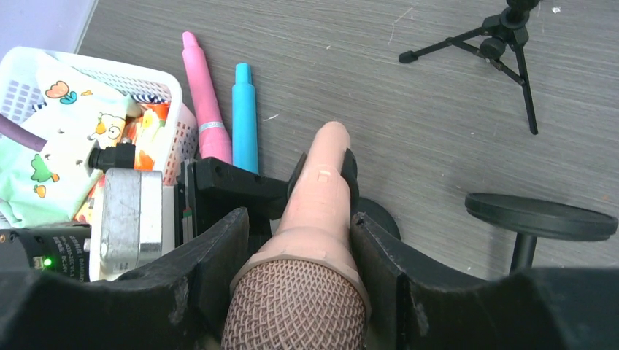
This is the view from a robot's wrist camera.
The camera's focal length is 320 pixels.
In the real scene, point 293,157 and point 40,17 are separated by 56.5 cm, point to point.
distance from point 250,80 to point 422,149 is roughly 24.7 cm
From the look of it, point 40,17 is 57.7 cm from the camera.
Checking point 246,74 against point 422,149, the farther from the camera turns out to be point 246,74.
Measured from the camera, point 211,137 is 42.1 cm away.
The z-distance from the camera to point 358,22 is 41.5 cm.
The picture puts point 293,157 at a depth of 42.5 cm.
